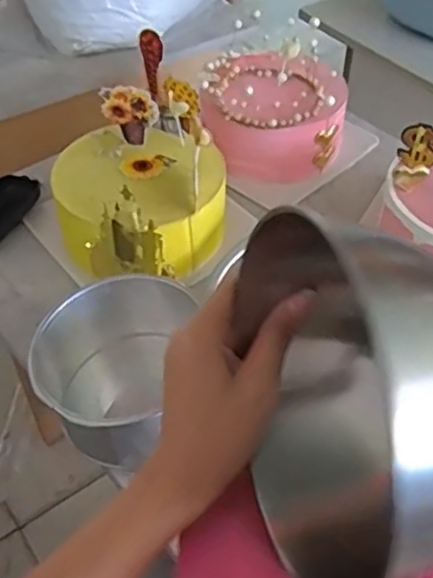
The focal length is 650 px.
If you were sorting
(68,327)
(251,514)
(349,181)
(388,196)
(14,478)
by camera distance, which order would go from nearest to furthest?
(251,514), (68,327), (388,196), (349,181), (14,478)

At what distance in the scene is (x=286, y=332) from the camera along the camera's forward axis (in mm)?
336

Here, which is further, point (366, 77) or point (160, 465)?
point (366, 77)

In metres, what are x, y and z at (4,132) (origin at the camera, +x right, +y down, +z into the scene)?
(-0.307, -0.226, 0.947)

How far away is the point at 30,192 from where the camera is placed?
2.489ft

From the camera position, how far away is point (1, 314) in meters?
0.656

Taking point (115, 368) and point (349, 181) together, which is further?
point (349, 181)

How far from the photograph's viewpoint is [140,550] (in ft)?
1.084

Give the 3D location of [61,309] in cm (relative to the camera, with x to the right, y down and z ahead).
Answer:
(-13.2, 1.8, 56.1)

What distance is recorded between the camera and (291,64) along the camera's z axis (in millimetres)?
785

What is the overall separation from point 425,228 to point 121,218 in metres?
0.293

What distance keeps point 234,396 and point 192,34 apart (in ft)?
2.924

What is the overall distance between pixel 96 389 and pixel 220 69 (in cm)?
41.1

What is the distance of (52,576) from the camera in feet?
1.100

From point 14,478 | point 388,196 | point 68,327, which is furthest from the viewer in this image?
point 14,478

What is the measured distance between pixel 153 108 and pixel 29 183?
185 millimetres

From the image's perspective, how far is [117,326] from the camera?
2.041ft

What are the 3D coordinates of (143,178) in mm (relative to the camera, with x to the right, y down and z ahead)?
(-75, -115, 676)

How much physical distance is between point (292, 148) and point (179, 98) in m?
0.169

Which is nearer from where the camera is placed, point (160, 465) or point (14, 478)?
point (160, 465)

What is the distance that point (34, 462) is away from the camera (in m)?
1.081

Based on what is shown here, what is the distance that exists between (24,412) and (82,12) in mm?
644

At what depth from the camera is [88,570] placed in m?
0.327
